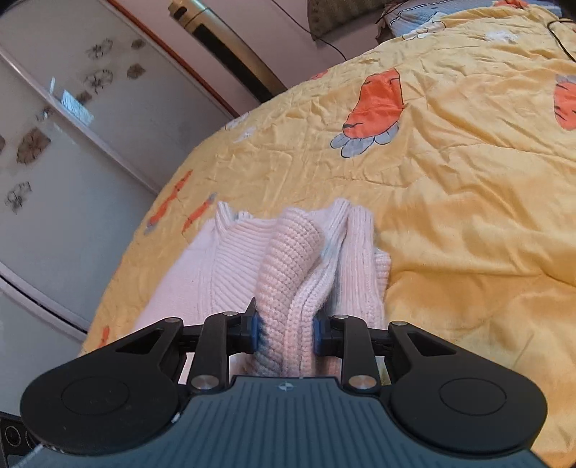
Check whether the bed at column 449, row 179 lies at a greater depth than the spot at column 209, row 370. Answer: Yes.
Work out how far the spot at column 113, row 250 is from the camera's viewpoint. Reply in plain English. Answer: I'd estimate 0.982 metres.
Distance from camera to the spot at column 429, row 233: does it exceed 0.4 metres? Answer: No.
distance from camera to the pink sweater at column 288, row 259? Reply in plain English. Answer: 0.119 metres, roughly.
